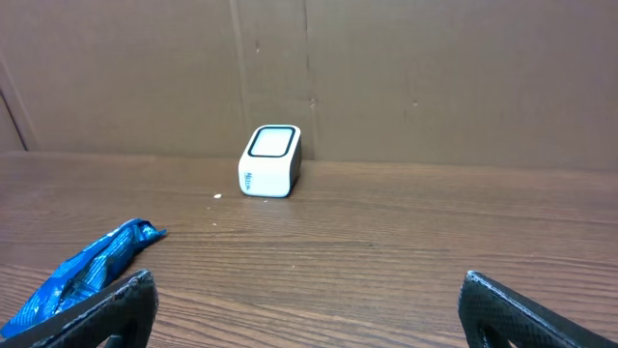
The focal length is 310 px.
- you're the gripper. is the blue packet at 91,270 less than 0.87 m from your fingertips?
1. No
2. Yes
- 2
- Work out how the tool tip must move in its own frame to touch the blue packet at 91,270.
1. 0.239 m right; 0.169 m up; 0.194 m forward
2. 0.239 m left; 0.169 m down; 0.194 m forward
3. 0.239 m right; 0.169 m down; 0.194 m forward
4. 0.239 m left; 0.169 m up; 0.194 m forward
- 2
